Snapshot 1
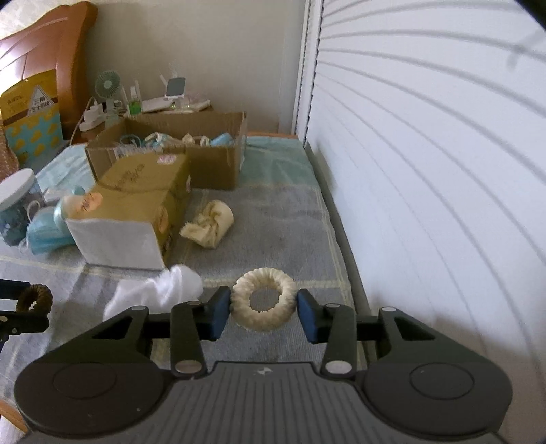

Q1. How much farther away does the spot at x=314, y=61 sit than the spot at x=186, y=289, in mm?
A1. It's 250mm farther away.

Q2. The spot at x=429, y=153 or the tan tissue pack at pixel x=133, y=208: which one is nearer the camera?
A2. It looks like the spot at x=429, y=153 is nearer.

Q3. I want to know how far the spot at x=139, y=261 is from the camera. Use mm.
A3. Somewhere near 213mm.

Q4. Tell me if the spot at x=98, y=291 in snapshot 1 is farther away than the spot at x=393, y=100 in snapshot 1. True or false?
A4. true

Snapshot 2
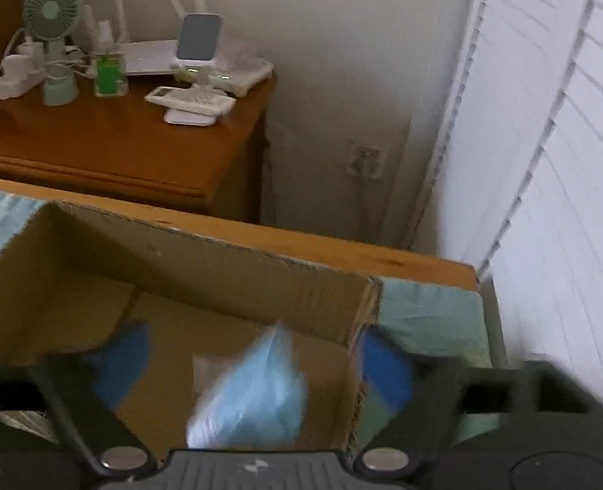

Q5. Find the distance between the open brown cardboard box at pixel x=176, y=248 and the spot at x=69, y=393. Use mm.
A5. That's roughly 205mm.

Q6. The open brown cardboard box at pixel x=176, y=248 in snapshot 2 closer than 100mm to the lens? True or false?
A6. false

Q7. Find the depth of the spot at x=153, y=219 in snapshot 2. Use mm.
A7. Its depth is about 370mm.

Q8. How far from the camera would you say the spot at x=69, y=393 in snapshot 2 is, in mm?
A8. About 69mm from the camera.

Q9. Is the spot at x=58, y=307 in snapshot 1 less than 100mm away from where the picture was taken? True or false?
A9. false

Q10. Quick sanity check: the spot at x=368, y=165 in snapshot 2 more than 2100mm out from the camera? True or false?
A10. false

